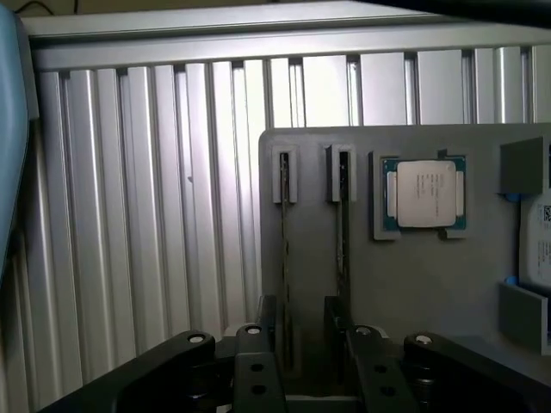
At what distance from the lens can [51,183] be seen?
23.5 centimetres

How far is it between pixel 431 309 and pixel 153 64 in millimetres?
255

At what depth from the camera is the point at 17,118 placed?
0.652 ft

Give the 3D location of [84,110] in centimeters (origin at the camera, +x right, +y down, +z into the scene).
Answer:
(-13.2, -6.9, 23.3)

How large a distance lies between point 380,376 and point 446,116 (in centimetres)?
20.6

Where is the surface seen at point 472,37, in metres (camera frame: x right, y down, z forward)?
(0.136, -0.119, 0.231)

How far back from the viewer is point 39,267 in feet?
0.779

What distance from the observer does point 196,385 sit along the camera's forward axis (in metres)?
0.096

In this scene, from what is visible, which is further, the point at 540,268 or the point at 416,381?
the point at 540,268

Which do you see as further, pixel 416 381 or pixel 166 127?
pixel 166 127

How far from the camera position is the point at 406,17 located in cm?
22.9

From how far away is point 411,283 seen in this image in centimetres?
23.0

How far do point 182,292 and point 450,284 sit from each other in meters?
0.186

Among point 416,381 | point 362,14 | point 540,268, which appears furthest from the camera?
point 362,14

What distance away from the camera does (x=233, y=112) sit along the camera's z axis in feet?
0.767

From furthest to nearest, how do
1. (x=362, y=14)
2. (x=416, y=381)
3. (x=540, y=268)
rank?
(x=362, y=14) → (x=540, y=268) → (x=416, y=381)

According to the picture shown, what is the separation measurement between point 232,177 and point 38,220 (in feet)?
0.461

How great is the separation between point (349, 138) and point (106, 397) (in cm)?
19.7

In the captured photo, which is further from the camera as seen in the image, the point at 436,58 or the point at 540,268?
the point at 436,58

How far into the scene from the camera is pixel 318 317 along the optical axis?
0.230 meters

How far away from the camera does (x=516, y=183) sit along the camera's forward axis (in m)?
0.211

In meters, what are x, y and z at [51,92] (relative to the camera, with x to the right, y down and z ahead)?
(-0.155, -0.082, 0.232)

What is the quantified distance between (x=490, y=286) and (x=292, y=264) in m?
0.137
